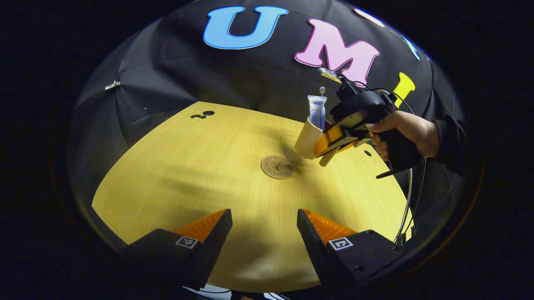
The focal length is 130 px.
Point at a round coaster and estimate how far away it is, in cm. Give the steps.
Location: (276, 167)
Endpoints: (261, 163), (292, 171)
Size in the image = √((292 - 261)² + (171 - 163)²) = 32 px
Real size ≈ 9.2 cm
Distance = focal length · real size / size in the image = 130 · 9.2 / 32 = 37.4 cm
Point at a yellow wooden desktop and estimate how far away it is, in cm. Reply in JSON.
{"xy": [200, 167], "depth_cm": 30.0}
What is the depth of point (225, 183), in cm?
28.5
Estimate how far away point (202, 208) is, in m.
0.22
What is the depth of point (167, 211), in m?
0.18
